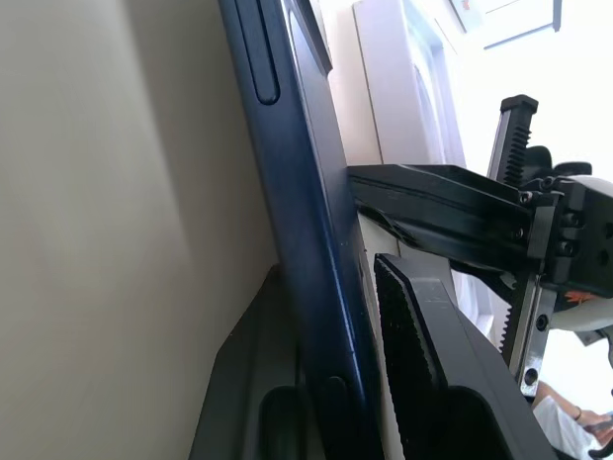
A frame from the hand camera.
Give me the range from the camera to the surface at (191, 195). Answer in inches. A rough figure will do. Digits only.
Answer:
3
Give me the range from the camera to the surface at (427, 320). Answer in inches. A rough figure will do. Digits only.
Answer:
3
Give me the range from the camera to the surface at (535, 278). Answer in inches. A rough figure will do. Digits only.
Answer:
5
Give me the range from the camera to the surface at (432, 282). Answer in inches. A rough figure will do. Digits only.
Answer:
3
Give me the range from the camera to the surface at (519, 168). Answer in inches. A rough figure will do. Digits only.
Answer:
6
